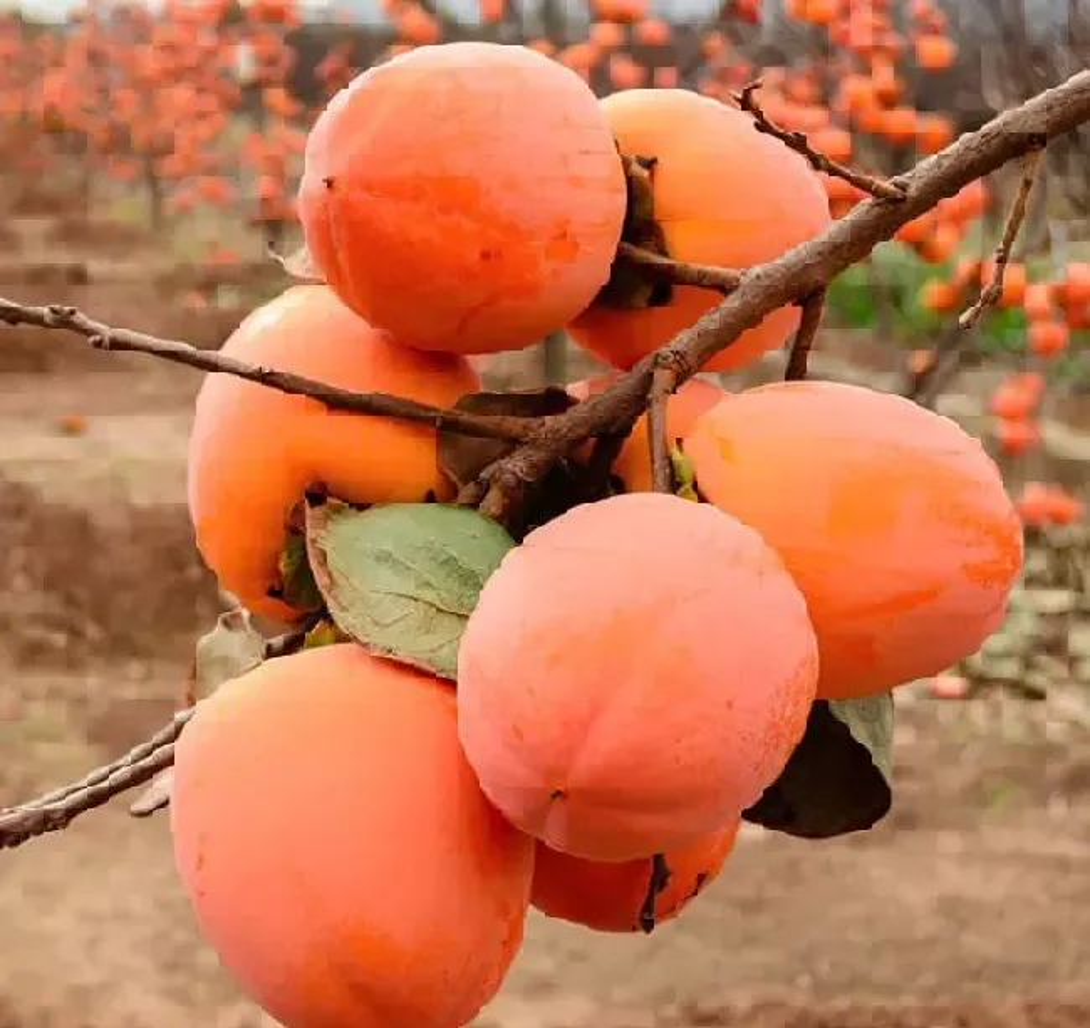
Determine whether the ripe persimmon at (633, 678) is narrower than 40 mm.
No

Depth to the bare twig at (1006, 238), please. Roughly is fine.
Somewhere near 504 mm.

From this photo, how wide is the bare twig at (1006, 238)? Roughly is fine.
Something like 3 mm.

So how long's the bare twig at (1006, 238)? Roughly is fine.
It measures roughly 43 mm.

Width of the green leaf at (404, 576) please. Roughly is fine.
35 mm or so.

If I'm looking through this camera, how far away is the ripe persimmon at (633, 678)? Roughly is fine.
419 mm or so.

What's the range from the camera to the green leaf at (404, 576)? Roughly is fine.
Close to 473 mm.

